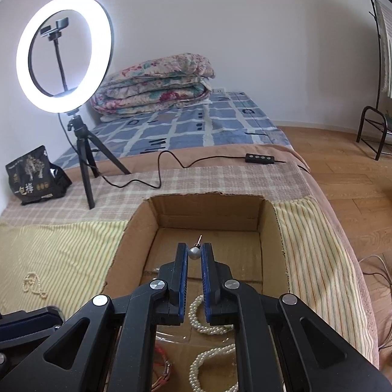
Prompt: What's the distance from my viewpoint to point x=325, y=109 (cm)?
Response: about 125.4 cm

Prompt: Say the depth of the folded quilt at x=153, y=83. Answer in cm.
Response: about 88.9 cm

Prompt: Estimate the depth separation of the tripod at x=83, y=144 relative to the pearl stud earring at x=194, y=253. Answer in cm.
Response: about 20.9 cm

Prompt: How far off is the open cardboard box at x=269, y=229 from whoever took this picture (cm)?
Response: about 21.1 cm

Prompt: Is point x=120, y=265 farther from the camera than point x=233, y=266, or is it the other way around?
Response: point x=233, y=266

